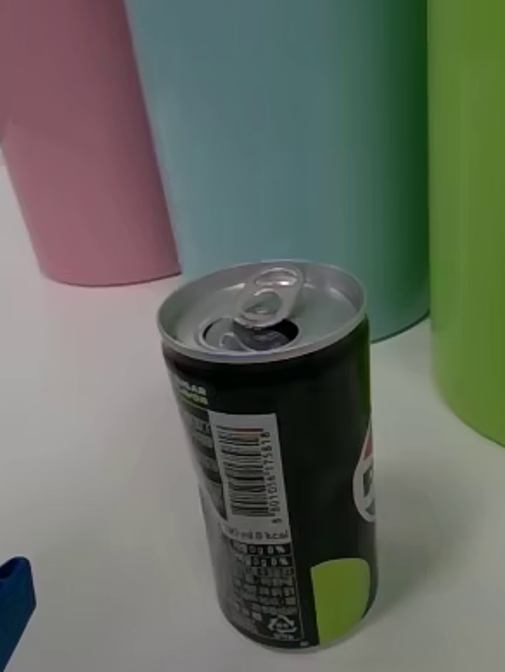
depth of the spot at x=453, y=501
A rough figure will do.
10 inches
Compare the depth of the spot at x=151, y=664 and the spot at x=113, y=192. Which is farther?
the spot at x=113, y=192
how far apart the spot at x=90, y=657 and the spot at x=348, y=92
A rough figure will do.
9 inches
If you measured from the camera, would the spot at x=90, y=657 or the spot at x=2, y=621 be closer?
the spot at x=2, y=621
